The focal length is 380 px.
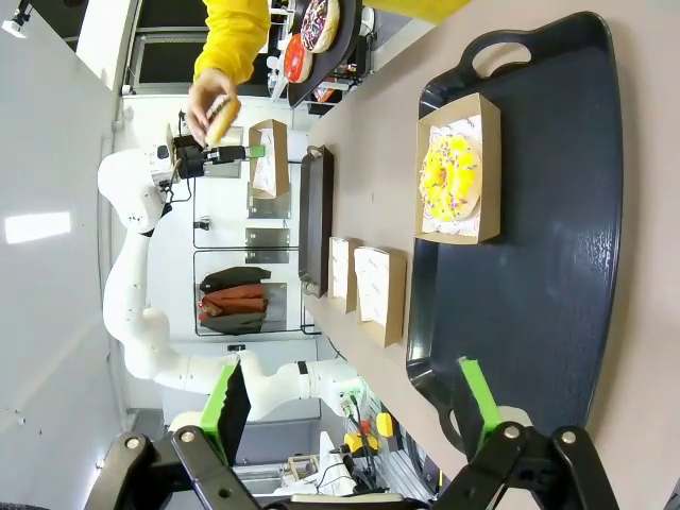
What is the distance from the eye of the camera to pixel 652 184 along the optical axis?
195 millimetres

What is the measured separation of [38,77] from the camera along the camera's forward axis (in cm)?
187.5

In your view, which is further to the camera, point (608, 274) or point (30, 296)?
point (30, 296)

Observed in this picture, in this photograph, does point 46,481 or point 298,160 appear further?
point 298,160

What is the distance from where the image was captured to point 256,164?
2.305ft

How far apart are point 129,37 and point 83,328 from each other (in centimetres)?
327.7

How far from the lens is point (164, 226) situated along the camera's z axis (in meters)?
4.04

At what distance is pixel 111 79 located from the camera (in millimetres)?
3273

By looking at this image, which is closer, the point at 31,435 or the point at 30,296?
the point at 31,435

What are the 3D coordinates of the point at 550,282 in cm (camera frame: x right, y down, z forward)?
(17.8, 1.5, 29.3)

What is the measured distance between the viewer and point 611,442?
0.22 meters

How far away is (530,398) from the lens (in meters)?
0.31

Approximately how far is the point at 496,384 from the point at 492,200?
183mm

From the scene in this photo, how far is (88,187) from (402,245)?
12.342 ft

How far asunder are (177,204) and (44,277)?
6.407 feet

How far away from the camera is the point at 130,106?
374.3 centimetres

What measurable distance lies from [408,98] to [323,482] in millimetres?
1222

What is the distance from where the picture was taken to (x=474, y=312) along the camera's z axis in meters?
0.40

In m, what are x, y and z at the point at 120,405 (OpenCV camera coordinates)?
(-2.674, 1.707, 3.925)

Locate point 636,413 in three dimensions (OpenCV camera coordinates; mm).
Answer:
(212, 107, 202)

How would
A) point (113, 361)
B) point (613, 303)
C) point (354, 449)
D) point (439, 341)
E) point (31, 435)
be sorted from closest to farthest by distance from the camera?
point (613, 303) → point (439, 341) → point (354, 449) → point (31, 435) → point (113, 361)

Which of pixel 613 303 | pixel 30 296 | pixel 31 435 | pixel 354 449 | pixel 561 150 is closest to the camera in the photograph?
pixel 613 303

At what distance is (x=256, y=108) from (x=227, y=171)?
2.672 feet
